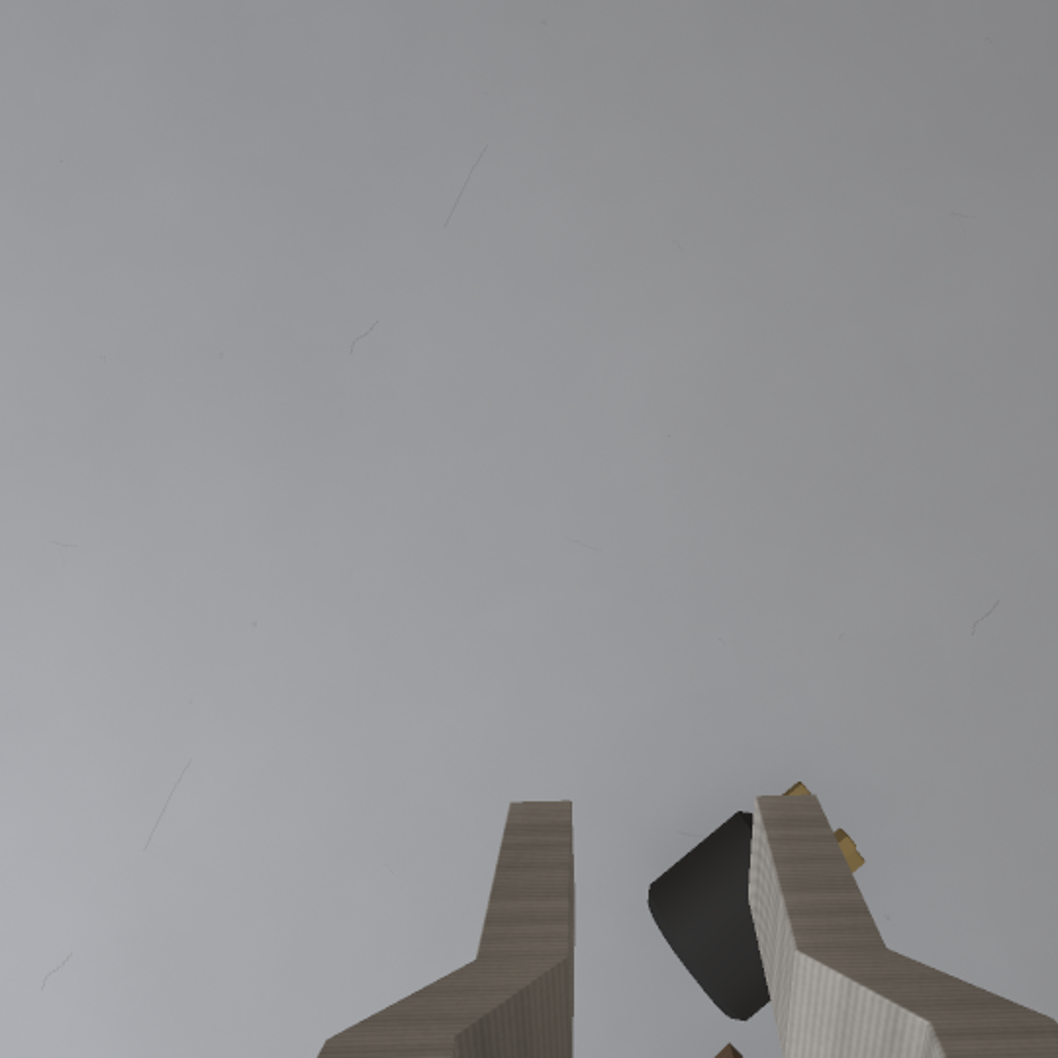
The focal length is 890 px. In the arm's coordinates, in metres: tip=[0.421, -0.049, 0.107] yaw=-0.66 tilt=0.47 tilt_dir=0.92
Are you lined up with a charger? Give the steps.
Charger: at (721, 913)
Where the gripper would land: (633, 728)
Error right in the image ≈ 0.020 m
Error up in the image ≈ -0.042 m
Image right, in the arm's axes = (cos(yaw), sin(yaw)) = (cos(-0.66), sin(-0.66)) = (0.790, -0.613)
Image up, in the arm's axes = (-sin(yaw), cos(yaw)) = (0.613, 0.790)
Move = error right * image right + error up * image up = 0.020 * (0.790, -0.613) + (-0.042) * (0.613, 0.790) = (-0.010, -0.045) m
New position = tip + move = (0.421, -0.049) + (-0.010, -0.045) = (0.411, -0.094) m
Distance to move = sqrt((-0.010)^2 + (-0.045)^2) = 0.046 m
Lined up (within 0.02 m)? 0.046 >= 0.02, so no
